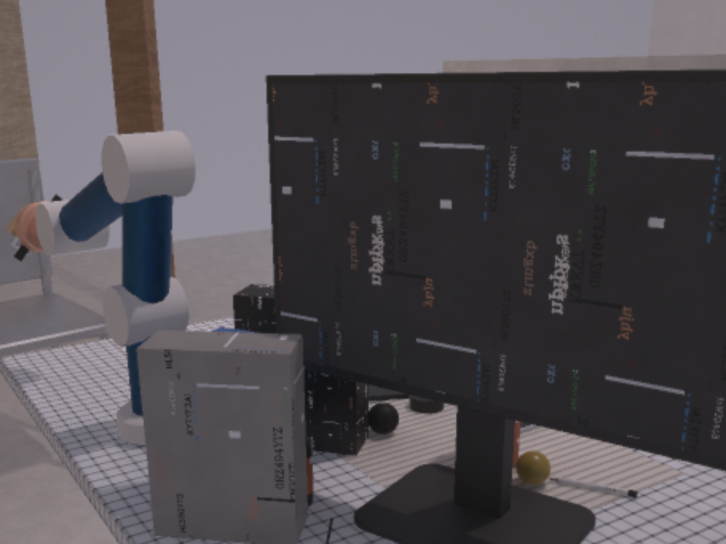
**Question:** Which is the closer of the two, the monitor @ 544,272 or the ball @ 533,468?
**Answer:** the monitor

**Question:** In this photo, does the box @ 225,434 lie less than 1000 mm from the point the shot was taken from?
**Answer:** yes

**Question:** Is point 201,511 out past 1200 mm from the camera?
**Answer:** no

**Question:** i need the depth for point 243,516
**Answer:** 843 mm

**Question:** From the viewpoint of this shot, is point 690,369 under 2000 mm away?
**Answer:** yes

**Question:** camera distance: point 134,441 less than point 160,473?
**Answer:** no

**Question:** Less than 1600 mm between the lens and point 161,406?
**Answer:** yes

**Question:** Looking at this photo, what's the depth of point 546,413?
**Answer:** 816 mm

